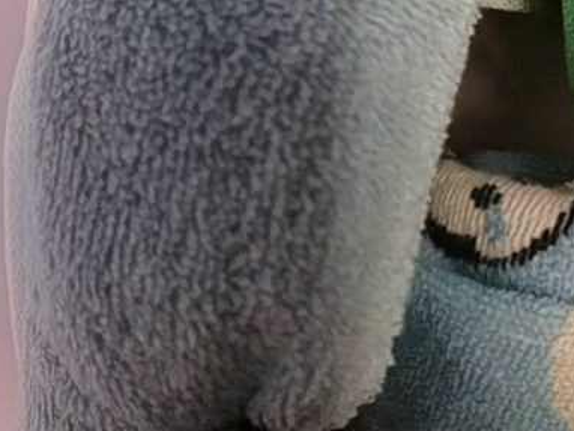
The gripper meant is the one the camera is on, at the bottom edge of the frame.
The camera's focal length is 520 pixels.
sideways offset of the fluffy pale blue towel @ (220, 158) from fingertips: Left: 11mm
